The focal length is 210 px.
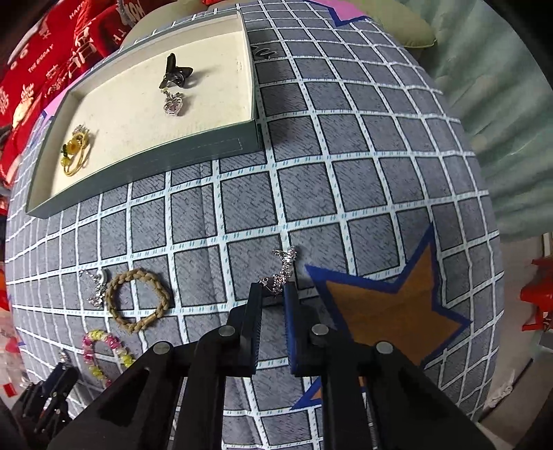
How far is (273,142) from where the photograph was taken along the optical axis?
0.129m

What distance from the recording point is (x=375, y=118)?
0.418 ft

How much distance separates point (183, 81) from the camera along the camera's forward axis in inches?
5.66

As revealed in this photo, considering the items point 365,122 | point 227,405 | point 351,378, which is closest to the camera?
point 351,378

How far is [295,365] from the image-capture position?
6.1 cm

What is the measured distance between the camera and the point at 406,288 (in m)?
0.111

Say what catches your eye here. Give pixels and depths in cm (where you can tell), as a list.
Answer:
- brown star (391, 312): 11.0 cm
- small heart charm (172, 104): 14.5 cm
- yellow cord bracelet (74, 152)
- black clip (174, 72): 13.4 cm

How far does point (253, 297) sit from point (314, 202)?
63mm

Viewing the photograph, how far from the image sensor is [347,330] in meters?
0.111

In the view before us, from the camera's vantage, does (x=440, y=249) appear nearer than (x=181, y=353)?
No

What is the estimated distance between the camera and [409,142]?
0.122 meters

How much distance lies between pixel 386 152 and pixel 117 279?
0.207 metres

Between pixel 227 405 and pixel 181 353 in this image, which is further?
pixel 227 405

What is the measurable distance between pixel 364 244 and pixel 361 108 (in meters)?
0.103

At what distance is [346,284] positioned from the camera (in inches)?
4.47

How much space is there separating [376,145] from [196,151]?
11.9 cm

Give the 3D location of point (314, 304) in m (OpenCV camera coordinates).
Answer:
(0.024, 0.038, 0.114)

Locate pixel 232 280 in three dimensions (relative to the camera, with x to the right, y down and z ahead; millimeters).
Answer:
(-22, 25, 116)
